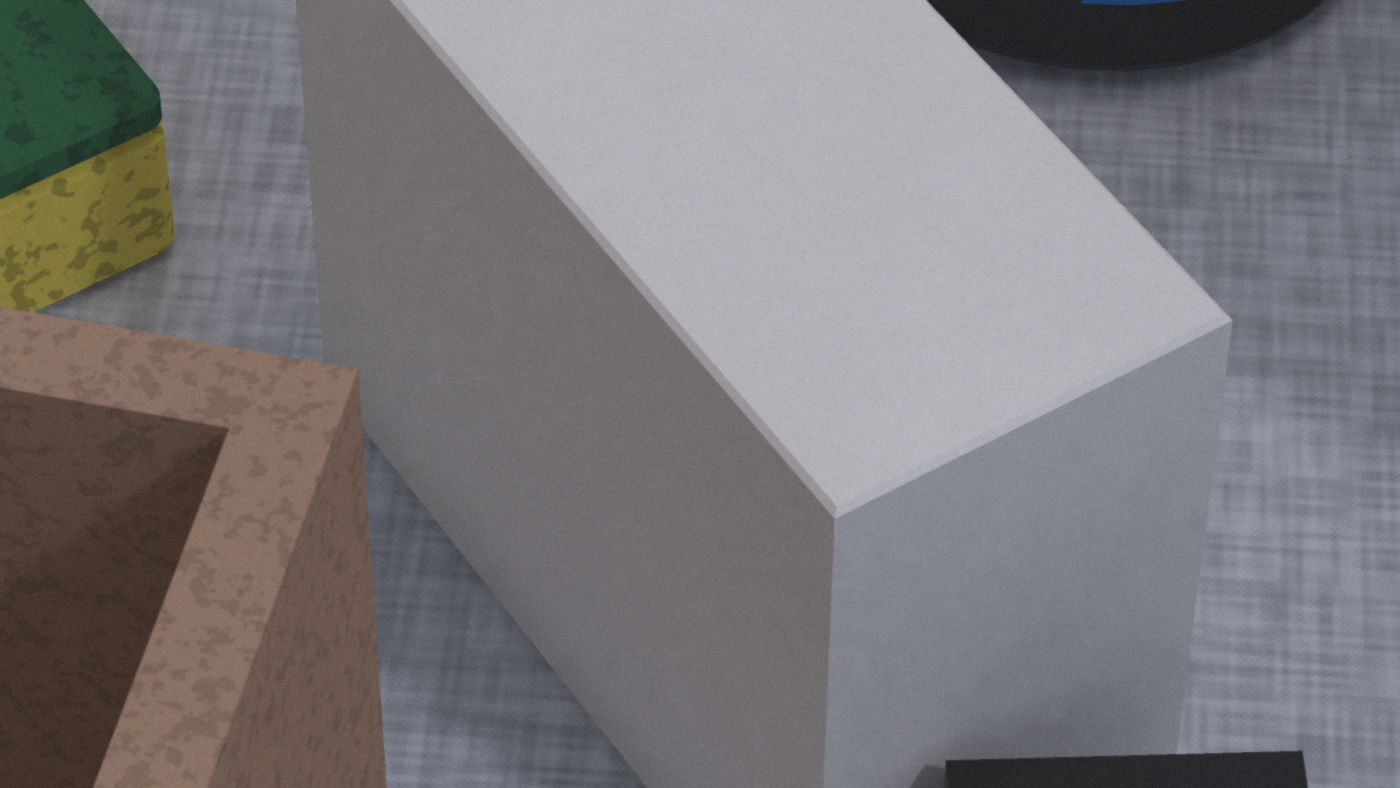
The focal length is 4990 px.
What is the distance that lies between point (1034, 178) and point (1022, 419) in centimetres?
3.7

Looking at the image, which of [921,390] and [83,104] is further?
[83,104]

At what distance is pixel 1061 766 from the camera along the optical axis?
1.936 ft

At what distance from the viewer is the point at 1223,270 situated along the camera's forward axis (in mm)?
700

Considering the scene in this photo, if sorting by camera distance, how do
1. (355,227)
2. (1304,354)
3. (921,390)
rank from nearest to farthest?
(921,390) → (355,227) → (1304,354)

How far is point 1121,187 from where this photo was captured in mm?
711

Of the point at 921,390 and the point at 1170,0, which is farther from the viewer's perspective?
the point at 1170,0

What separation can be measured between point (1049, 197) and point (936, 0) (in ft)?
0.48

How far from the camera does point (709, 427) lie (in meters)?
0.57

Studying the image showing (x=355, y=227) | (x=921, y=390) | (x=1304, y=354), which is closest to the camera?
(x=921, y=390)

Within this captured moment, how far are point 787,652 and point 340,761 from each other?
0.551 feet

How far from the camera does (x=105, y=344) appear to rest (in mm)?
396

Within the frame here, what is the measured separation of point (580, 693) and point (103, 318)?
96 millimetres

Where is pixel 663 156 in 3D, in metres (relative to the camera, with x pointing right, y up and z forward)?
(-0.004, 0.028, 0.583)

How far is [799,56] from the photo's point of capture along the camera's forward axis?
594 mm

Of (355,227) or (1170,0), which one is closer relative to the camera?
(355,227)

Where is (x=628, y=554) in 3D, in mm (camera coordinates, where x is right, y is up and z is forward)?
(-9, -20, 609)

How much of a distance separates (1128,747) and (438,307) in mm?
103

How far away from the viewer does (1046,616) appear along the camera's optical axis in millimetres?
588

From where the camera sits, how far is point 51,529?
15.94 inches

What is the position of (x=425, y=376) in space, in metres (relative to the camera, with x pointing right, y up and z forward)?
(-0.036, 0.002, 0.647)

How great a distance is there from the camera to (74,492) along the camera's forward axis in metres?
0.40

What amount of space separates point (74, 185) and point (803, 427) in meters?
0.16
